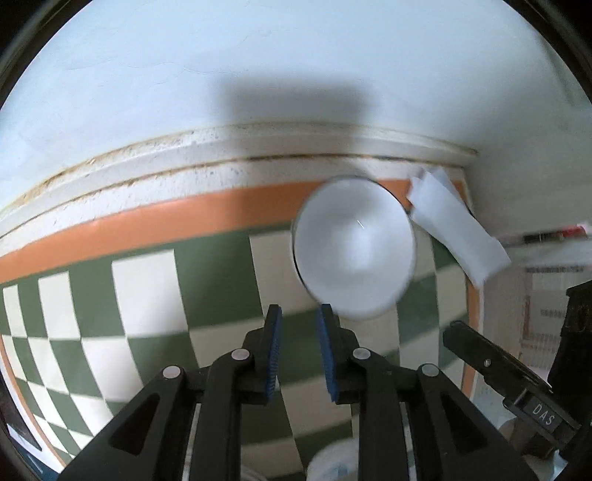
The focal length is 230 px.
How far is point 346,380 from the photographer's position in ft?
0.213

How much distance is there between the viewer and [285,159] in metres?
0.232

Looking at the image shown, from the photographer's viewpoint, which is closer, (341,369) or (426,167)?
(341,369)

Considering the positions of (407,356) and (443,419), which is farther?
(407,356)

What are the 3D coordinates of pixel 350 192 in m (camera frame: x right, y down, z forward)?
(0.044, -0.048, 0.180)

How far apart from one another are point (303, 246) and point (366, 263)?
5.7cm

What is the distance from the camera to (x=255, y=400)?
0.215 ft

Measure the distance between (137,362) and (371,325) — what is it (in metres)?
0.270

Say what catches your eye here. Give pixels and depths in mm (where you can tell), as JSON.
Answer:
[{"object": "white cloth", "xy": [457, 231], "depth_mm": 265}, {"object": "checkered mat", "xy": [148, 289], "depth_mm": 190}, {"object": "white bowl", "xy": [353, 248]}]

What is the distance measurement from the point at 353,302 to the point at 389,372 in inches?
4.64

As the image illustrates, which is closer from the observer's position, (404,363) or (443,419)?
(443,419)

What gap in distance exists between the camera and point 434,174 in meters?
0.278

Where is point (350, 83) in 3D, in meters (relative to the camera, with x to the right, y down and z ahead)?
(0.042, -0.133, 0.142)

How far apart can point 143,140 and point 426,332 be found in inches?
15.98

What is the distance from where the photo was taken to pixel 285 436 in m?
0.212

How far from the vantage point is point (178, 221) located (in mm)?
203

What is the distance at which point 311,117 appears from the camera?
0.191 m

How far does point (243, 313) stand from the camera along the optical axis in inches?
8.37
